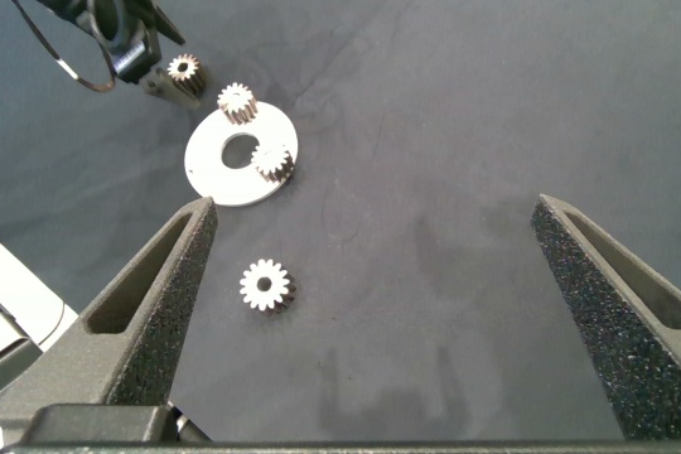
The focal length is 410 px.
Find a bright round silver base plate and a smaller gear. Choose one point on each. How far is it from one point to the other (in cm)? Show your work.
Bright round silver base plate: at (235, 187), depth ≈ 47.0 cm
Smaller gear: at (269, 283), depth ≈ 41.6 cm
Gap across the image ≈ 11.3 cm
Depth gap = 47.0 - 41.6 = 5.4 cm
Total distance = √(gap across the image² + depth gap²) = √(11.3² + 5.4²) = 12.5 cm
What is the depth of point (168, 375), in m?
0.09
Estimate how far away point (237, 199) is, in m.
0.46
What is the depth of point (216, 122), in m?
0.50
